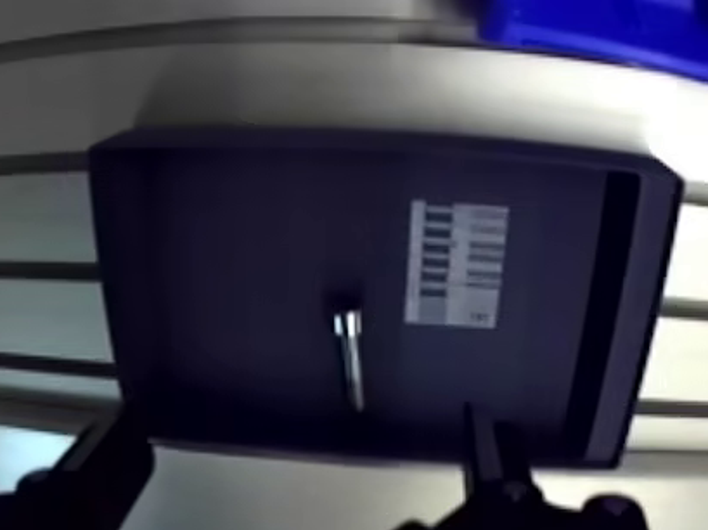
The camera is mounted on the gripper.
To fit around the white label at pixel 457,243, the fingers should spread 4 cm.
